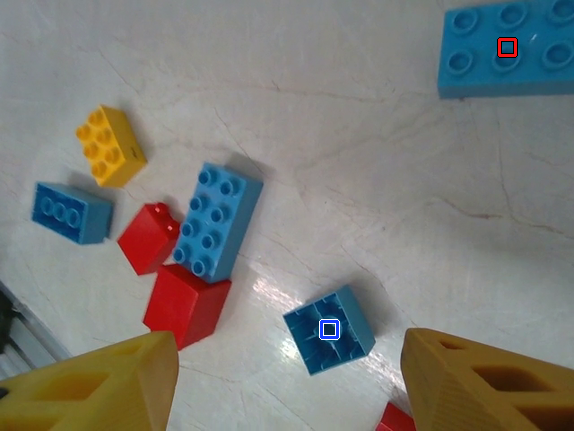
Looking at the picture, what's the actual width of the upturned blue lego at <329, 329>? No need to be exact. 4 centimetres
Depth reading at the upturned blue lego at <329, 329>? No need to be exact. 18 centimetres
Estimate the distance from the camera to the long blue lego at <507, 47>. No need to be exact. 13 centimetres
